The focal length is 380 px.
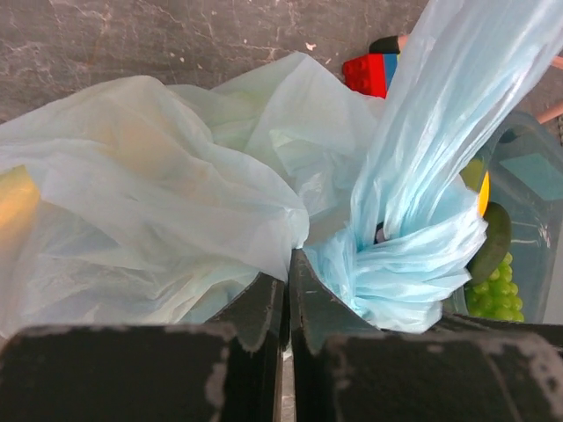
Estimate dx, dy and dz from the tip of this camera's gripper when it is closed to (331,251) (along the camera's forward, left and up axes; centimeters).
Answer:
(1.0, -1.8, 0.2)

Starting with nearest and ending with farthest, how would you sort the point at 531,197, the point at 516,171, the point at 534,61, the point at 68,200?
the point at 534,61 → the point at 68,200 → the point at 516,171 → the point at 531,197

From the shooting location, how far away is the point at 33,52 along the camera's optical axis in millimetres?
226

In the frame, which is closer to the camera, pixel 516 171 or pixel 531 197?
pixel 516 171

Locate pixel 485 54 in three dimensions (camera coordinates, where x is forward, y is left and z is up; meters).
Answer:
(0.122, -0.067, 0.051)

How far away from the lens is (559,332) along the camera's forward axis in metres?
0.19

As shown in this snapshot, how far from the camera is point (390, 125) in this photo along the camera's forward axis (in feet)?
0.48

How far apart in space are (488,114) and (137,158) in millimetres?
166

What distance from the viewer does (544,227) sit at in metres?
0.56

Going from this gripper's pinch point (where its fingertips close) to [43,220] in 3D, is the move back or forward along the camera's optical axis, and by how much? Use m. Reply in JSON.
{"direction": "forward", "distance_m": 0.059}

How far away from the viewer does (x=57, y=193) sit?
0.637 feet

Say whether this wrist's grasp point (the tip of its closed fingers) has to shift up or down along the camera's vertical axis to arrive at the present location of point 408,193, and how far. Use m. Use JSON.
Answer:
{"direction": "up", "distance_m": 0.026}

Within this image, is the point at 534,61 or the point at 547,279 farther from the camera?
the point at 547,279

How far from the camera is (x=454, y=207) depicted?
157mm

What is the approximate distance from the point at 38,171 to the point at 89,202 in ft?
0.10

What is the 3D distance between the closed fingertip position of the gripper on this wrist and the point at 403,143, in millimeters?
63

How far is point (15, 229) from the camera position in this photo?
21.0 cm

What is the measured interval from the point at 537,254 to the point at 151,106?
1.985ft

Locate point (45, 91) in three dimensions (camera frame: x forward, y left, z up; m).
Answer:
(0.231, 0.141, 0.071)

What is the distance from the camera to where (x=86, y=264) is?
0.20m

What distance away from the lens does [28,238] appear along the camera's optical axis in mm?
208

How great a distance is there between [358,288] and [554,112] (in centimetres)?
42.8

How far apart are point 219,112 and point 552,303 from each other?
1.885ft

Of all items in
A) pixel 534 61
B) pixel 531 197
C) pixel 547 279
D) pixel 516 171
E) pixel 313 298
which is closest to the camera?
pixel 313 298

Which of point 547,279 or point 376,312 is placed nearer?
point 376,312

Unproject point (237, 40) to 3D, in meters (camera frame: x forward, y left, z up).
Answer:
(0.294, 0.034, 0.131)

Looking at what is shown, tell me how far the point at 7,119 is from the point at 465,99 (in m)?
0.24
